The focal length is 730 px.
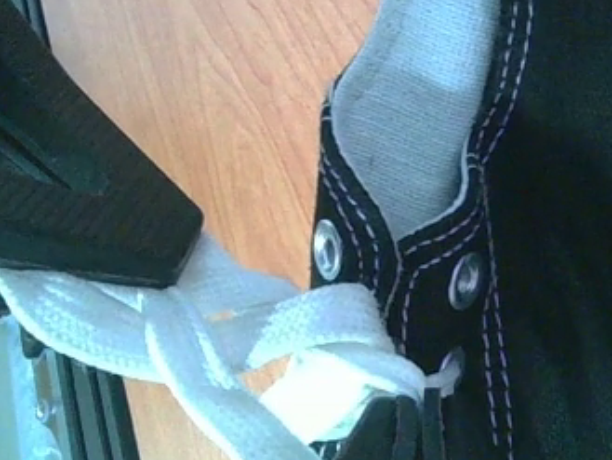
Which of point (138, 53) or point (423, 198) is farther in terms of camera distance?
point (138, 53)

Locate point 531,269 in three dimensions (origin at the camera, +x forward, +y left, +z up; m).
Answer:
(0.119, -0.037, -0.007)

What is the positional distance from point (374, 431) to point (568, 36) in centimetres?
7.0

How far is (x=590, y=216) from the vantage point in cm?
10.9

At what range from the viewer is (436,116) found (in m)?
0.126

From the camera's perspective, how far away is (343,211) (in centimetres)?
11.8

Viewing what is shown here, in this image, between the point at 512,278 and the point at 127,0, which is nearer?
the point at 512,278

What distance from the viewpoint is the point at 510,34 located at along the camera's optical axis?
0.382ft

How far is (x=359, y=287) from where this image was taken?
0.108 m

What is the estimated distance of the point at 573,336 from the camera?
113 mm

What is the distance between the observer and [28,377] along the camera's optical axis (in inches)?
17.46

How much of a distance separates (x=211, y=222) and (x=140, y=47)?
0.107m

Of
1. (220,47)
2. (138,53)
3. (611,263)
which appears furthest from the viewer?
(138,53)

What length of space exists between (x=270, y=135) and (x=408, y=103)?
0.121 metres

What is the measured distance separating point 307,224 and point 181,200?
108 millimetres

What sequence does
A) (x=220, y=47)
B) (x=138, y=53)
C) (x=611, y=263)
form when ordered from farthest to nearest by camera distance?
1. (x=138, y=53)
2. (x=220, y=47)
3. (x=611, y=263)

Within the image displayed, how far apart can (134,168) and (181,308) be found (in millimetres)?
24

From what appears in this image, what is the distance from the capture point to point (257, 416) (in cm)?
10.2

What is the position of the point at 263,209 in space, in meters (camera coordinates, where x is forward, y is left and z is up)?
(0.247, 0.014, 0.007)

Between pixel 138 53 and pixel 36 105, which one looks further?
pixel 138 53

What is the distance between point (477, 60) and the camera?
0.122m

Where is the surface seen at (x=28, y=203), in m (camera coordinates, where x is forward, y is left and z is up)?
(0.105, 0.037, 0.004)

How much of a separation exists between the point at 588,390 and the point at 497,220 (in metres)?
0.032
